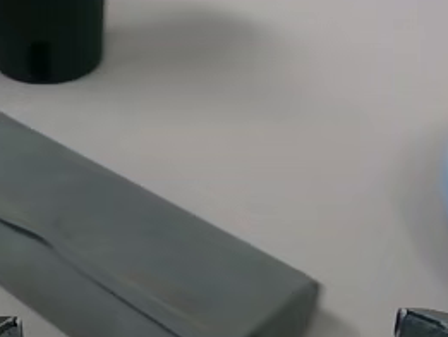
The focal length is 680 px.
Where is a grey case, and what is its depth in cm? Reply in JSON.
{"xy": [177, 301], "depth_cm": 18.4}
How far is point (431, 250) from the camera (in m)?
0.24
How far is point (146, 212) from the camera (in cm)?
21.4
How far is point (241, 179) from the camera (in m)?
0.27
